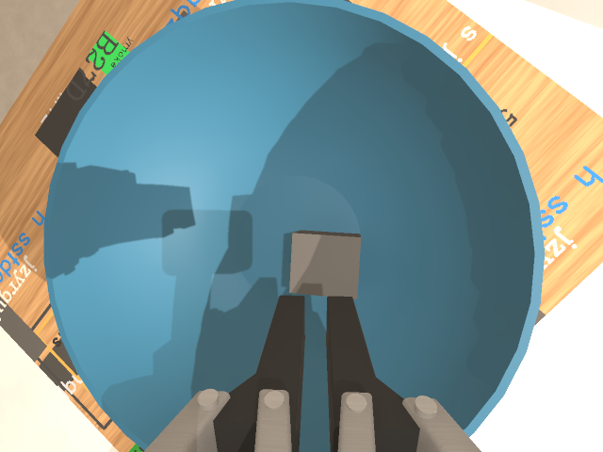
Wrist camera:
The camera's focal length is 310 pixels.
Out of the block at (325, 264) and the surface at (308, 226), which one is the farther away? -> surface at (308, 226)
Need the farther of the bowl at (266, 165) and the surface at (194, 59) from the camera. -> bowl at (266, 165)
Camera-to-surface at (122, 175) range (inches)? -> 6.1
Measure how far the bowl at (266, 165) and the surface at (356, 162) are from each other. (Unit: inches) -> 2.1
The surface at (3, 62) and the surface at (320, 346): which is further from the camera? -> surface at (3, 62)
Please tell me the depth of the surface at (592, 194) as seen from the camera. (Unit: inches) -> 6.5
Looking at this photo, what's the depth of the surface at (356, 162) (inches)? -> 6.8
